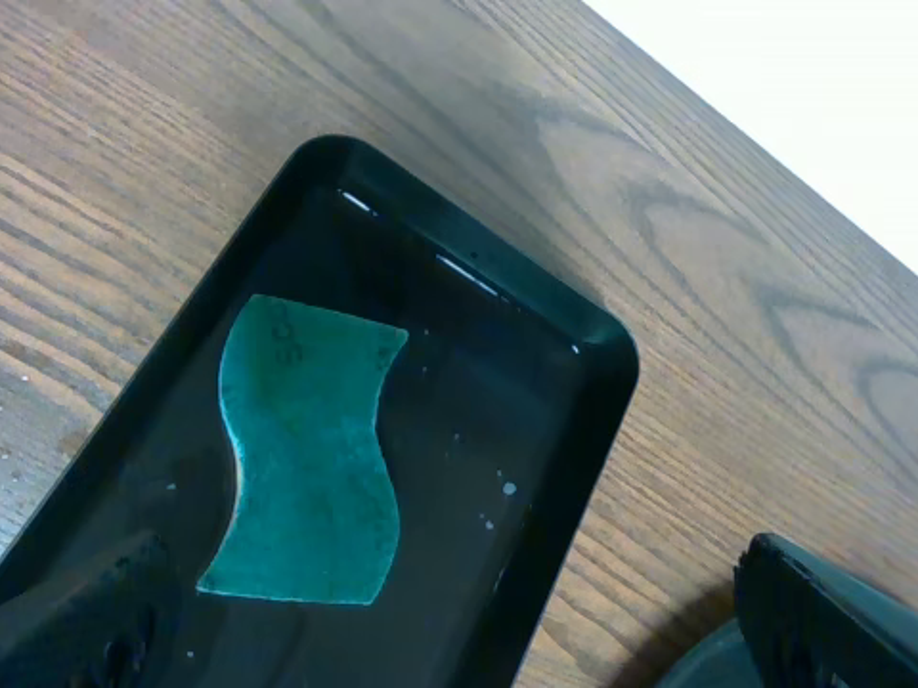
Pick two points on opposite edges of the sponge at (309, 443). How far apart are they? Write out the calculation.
Real size ~ 11.4 cm
Edge pixels: (294, 601), (322, 308)
Apparent size = sqrt((322 - 294)**2 + (601 - 308)**2) = 294 px
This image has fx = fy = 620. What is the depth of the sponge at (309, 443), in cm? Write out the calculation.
Distance from the camera = focal length * real size / apparent size = 620 * 11.4 / 294 = 24.0 cm
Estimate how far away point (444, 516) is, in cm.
29.0
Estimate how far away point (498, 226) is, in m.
0.332
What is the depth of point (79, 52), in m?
0.269
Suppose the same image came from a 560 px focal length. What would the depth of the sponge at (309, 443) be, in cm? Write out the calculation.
Distance from the camera = focal length * real size / apparent size = 560 * 11.4 / 294 = 21.7 cm
